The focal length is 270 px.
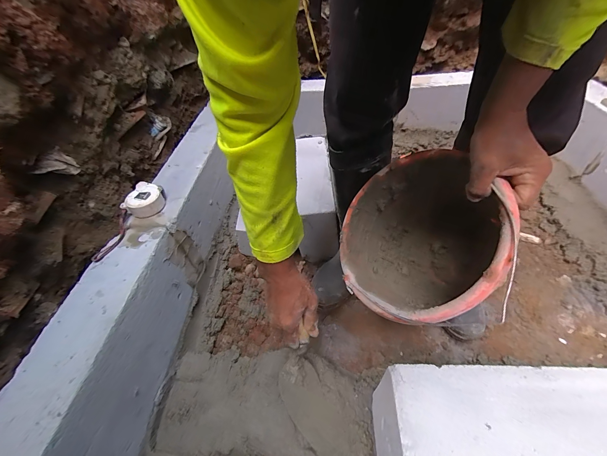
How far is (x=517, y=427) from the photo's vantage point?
0.883 feet

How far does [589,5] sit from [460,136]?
0.24 meters

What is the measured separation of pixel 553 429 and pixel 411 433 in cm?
13.8

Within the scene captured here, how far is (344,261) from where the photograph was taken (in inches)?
17.53

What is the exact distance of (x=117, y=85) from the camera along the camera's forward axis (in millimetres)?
644

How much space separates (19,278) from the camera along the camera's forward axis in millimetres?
438

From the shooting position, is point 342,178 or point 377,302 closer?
point 377,302

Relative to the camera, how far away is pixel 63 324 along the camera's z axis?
15.19 inches

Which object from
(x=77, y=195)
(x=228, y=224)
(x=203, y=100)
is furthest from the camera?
(x=203, y=100)

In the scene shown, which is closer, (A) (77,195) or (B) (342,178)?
(B) (342,178)

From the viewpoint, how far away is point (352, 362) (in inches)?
21.92

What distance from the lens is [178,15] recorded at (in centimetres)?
80.7

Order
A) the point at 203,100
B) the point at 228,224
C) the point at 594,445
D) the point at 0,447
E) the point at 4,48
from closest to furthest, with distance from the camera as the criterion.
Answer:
1. the point at 594,445
2. the point at 0,447
3. the point at 4,48
4. the point at 228,224
5. the point at 203,100

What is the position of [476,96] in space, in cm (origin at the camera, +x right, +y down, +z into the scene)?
(27.9, -21.1, 43.7)

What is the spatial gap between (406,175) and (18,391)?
1.996ft

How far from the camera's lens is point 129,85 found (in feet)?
2.24

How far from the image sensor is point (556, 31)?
257 millimetres

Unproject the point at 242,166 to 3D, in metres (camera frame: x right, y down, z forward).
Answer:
(-0.069, -0.069, 0.308)

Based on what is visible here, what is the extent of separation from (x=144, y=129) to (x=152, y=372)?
636mm

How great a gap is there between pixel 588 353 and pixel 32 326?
1.04 m

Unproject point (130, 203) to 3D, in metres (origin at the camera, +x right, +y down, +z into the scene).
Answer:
(-0.324, -0.046, 0.510)

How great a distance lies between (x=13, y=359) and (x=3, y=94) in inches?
16.13

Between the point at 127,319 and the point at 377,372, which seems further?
the point at 377,372
